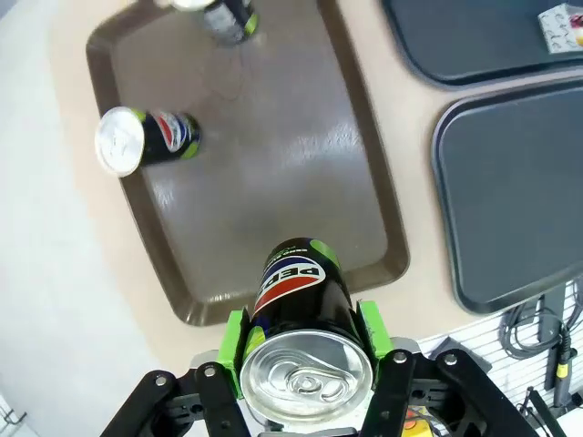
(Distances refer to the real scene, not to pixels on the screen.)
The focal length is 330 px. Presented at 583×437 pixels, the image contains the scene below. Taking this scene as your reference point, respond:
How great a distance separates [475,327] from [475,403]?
57.7 cm

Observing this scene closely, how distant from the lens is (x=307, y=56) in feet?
1.019

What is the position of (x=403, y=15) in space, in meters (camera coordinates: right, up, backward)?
(0.118, 0.219, -0.286)

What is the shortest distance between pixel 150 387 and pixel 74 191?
0.392 m

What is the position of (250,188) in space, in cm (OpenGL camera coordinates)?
(-4.4, 3.8, -35.6)

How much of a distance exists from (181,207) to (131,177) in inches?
2.81

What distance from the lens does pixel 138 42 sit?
31.9cm

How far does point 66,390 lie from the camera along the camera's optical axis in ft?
1.772

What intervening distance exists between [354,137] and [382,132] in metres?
0.029

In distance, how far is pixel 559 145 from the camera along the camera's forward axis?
30.1 cm

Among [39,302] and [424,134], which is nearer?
[424,134]

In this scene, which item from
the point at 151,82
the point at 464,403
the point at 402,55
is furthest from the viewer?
the point at 151,82

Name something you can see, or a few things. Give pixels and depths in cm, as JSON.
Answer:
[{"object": "brown tray", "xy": [272, 182], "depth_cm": 35.2}]

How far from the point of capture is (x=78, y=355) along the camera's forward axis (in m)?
0.480

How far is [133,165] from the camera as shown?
0.783ft

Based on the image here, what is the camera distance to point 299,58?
312mm

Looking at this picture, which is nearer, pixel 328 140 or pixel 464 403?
pixel 464 403

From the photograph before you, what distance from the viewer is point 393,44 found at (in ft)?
0.979
